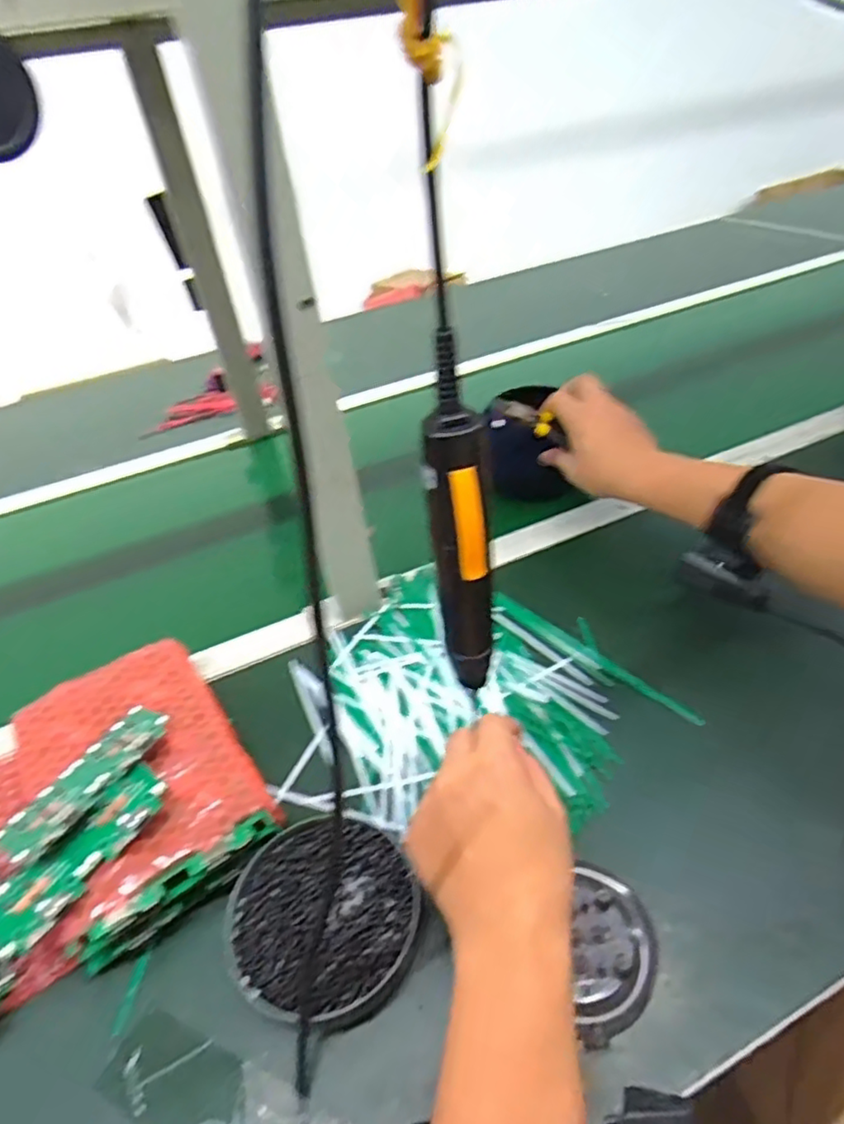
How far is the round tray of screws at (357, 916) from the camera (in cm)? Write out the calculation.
Edges: (324, 816), (324, 1033)
Physical size across the view ≈ 13.2 cm
Apparent size = 1033 − 816 = 217 px
Focal length ≈ 630 px
Distance = focal length × physical size / apparent size = 630 × 13.2 / 217 = 38.3 cm
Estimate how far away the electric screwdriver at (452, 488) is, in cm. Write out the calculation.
Edges: (443, 329), (474, 691)
Physical size across the view ≈ 19.1 cm
Apparent size = √((474 − 443)² + (691 − 329)²) = 363 px
Distance = focal length × physical size / apparent size = 630 × 19.1 / 363 = 33.1 cm
